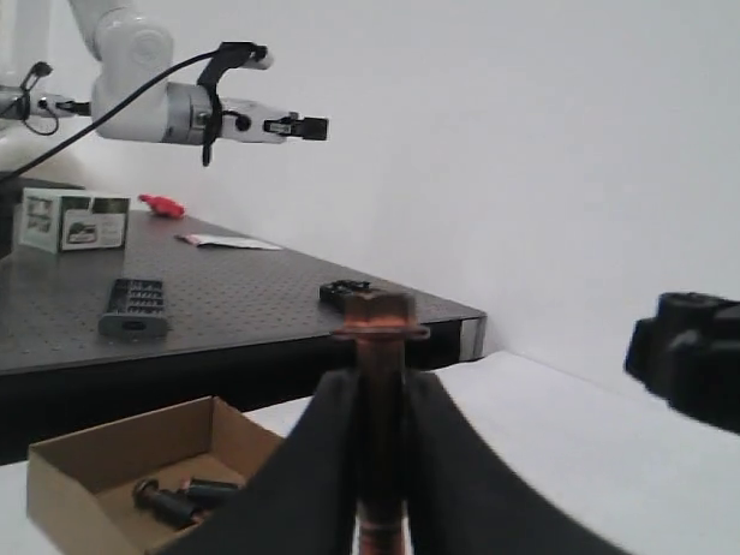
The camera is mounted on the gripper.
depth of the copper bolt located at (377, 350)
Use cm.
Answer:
Close to 11.9 cm.
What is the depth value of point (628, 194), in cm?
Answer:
About 80.9 cm.
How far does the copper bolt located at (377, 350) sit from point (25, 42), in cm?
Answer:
About 321.1 cm apart.
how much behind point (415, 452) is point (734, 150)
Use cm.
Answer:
Estimated 62.2 cm.
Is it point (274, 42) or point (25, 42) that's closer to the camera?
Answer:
Closer: point (274, 42)
